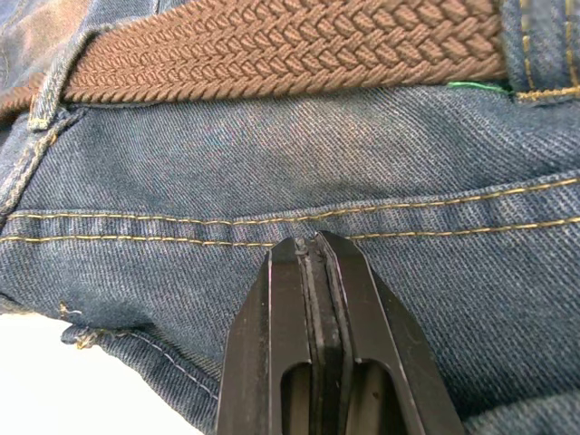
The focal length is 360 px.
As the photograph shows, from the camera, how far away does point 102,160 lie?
0.402 ft

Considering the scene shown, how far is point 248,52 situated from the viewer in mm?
106

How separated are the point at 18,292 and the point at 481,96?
5.79 inches

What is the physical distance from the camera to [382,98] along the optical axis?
9.0 cm

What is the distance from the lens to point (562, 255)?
0.07 m

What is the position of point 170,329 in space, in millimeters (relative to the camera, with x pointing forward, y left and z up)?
(106, 35, -34)

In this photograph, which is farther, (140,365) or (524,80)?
(140,365)

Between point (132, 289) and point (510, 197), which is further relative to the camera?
point (132, 289)

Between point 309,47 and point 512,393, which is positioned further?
point 309,47

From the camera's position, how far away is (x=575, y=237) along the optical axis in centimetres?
7.0

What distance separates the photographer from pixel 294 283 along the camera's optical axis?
0.07m

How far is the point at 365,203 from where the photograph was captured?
9.2 cm

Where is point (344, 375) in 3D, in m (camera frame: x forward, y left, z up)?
(0.061, -0.010, -0.028)

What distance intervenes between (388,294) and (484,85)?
5.4cm

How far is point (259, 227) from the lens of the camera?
0.10 m

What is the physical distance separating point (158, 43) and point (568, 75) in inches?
4.77

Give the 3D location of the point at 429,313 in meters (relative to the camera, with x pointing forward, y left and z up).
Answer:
(0.083, -0.033, -0.023)

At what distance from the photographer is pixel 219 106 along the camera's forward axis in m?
0.11

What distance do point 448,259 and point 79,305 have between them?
110mm

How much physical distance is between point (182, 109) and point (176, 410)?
9.2 cm

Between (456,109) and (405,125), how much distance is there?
0.01 m
